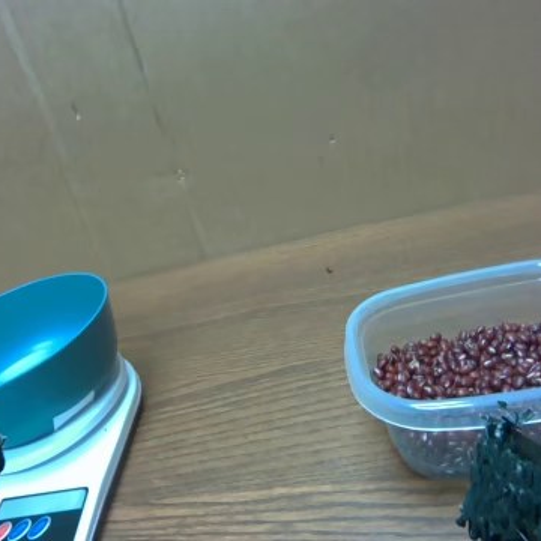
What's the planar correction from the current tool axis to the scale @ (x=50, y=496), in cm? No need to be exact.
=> Shift 13 cm to the left and 20 cm down.
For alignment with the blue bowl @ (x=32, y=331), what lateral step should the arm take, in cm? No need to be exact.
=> 20 cm to the left.
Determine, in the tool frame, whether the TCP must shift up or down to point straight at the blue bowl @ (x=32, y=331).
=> Go down.
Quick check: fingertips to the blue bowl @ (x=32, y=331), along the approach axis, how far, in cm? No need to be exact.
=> 31 cm or so.
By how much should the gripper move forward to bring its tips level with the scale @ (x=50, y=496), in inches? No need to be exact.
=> The scale @ (x=50, y=496) is 6 in ahead.
